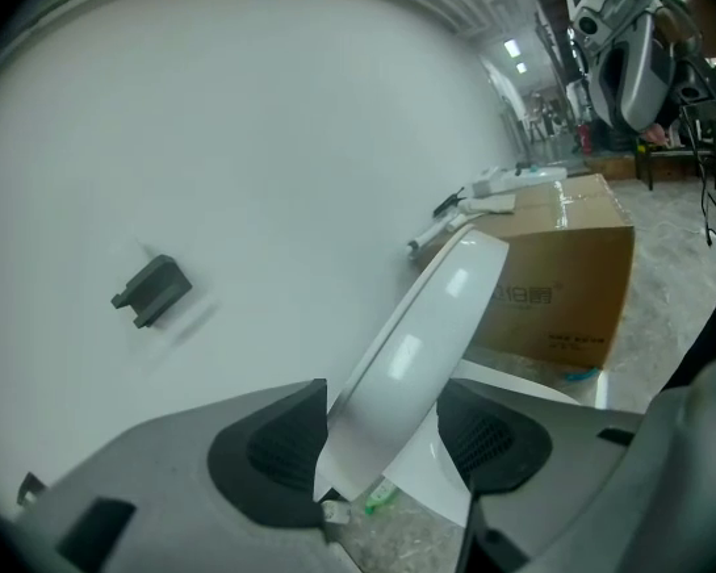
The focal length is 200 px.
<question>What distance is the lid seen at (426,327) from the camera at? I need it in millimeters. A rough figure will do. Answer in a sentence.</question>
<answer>The depth is 90 mm.</answer>
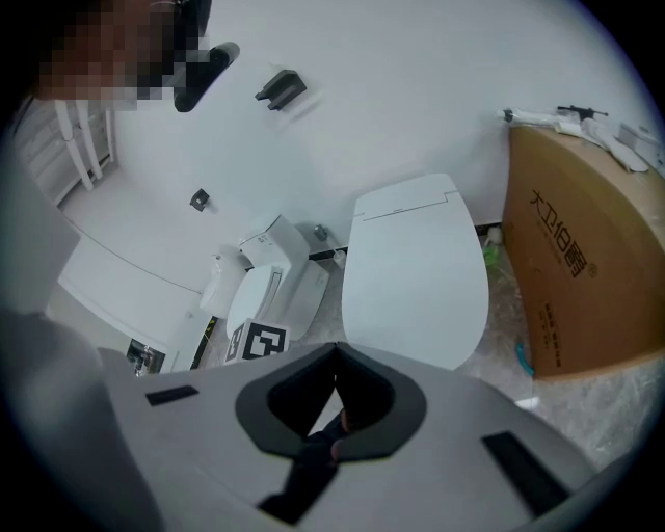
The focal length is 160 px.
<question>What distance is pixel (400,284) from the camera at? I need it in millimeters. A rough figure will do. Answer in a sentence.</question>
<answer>The depth is 383 mm.</answer>
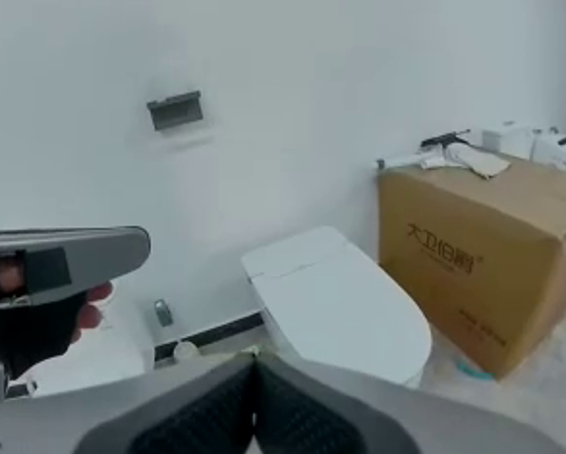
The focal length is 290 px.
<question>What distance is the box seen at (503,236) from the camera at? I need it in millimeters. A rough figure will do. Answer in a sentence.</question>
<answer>The depth is 829 mm.</answer>
